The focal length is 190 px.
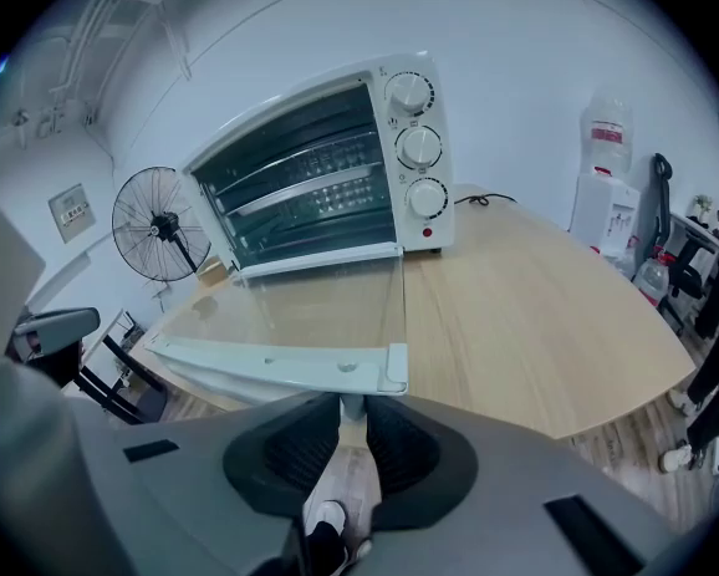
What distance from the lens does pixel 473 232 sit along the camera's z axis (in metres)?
0.335

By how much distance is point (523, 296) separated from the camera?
179 millimetres

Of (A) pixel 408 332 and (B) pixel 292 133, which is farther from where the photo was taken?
(B) pixel 292 133

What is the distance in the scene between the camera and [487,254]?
26.2 cm

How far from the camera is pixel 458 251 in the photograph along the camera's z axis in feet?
0.934

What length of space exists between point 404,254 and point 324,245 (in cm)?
13.9

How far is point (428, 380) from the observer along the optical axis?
0.452ft

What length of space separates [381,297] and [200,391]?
0.255 metres

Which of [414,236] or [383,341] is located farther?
[414,236]

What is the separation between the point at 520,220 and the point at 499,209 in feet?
0.299

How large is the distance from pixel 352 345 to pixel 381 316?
47 millimetres

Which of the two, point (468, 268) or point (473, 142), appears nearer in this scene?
point (468, 268)

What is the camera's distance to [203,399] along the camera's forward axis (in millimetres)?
152

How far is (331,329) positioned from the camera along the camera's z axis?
0.679 feet

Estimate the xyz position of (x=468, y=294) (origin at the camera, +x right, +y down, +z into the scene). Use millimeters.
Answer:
(129, 6, 205)

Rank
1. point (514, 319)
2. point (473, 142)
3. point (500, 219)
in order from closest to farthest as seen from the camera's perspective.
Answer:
point (514, 319), point (500, 219), point (473, 142)

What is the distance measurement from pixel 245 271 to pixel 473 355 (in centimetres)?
39.1

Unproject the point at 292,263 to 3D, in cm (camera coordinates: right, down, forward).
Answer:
(-11.4, -4.3, 31.0)

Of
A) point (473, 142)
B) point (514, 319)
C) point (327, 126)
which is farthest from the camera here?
point (473, 142)

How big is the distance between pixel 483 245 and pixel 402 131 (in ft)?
0.726

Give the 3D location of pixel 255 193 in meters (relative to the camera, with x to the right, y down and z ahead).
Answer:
(-0.176, -0.164, 0.279)

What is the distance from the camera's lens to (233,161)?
0.244 metres

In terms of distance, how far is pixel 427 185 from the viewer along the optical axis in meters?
0.205
